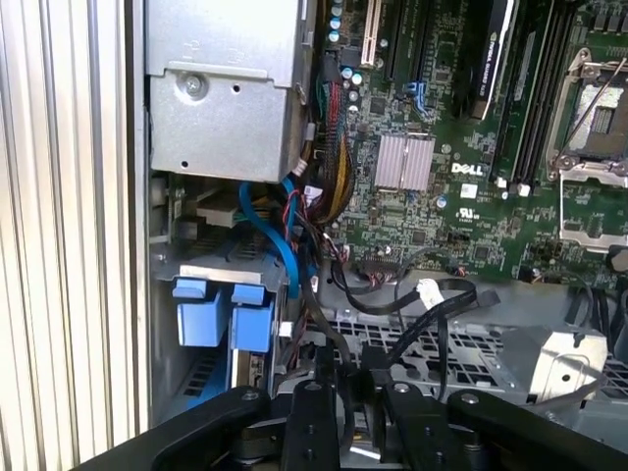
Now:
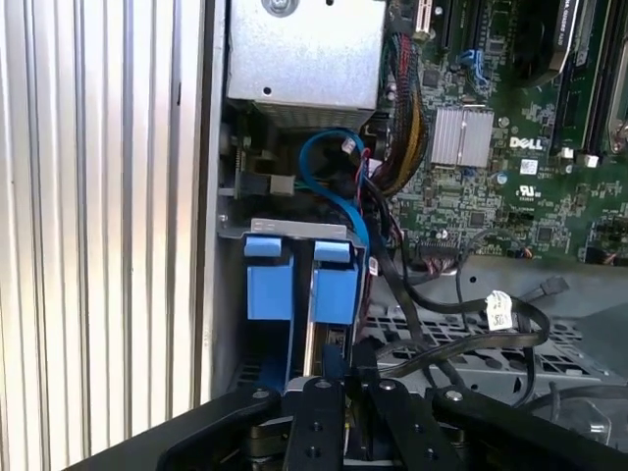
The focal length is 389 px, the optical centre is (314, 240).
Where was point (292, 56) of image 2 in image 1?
[206, 134]
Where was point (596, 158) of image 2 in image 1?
[528, 187]
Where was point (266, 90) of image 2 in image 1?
[183, 164]
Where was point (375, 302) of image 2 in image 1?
[326, 306]
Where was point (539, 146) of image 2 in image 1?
[479, 172]
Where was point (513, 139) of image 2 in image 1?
[455, 165]
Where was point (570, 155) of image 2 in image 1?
[503, 185]
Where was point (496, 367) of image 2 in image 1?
[414, 377]
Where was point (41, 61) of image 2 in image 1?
[13, 75]
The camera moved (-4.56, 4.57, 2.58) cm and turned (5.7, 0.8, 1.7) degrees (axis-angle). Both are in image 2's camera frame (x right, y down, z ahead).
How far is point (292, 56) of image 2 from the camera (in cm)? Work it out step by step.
In image 1: (206, 134)
Lens distortion: small
Without the rotation = (206, 134) rotated by (-5.7, -0.8, -1.7) degrees = (200, 178)
Disparity in y = 178 − 56 = 122 px
Pixels from centre = 178 − 240 = -62 px
Depth = (focal length × move down − pixels from centre × move ahead) ÷ disparity = (389 × 4.57 − (-62) × 2.58) ÷ 122 = (1777.73 − (-159.96)) ÷ 122 = 1937.69 ÷ 122 = 15.9 cm
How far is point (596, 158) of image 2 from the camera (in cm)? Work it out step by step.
In image 1: (528, 187)
Lens distortion: small
Without the rotation = (528, 187) rotated by (-5.7, -0.8, -1.7) degrees = (518, 220)
Disparity in x = 518 − 596 = -78 px
Pixels from centre = 518 − 314 = 204 px
Depth = (focal length × move right − pixels from centre × move ahead) ÷ disparity = (389 × (-4.56) − 204 × 2.58) ÷ (-78) = (-1773.84 − 526.32) ÷ (-78) = -2300.16 ÷ (-78) = 29.5 cm
